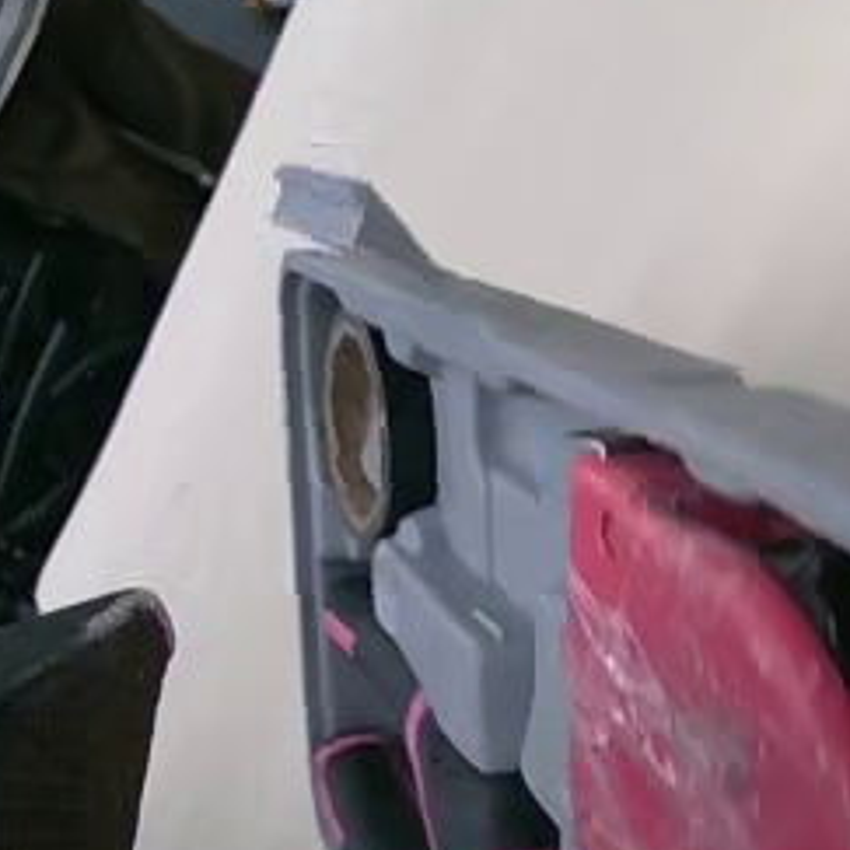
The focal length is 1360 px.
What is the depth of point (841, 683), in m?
0.077
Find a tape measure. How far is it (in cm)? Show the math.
Position in the image: (351, 428)
Edges: (373, 335), (385, 531)
Apparent size = √((385 - 373)² + (531 - 335)²) = 196 px
Real size ≈ 2.5 cm
Distance from the camera = focal length · real size / apparent size = 1360 · 2.5 / 196 = 17.3 cm
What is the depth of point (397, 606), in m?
0.171
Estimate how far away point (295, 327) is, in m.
0.194
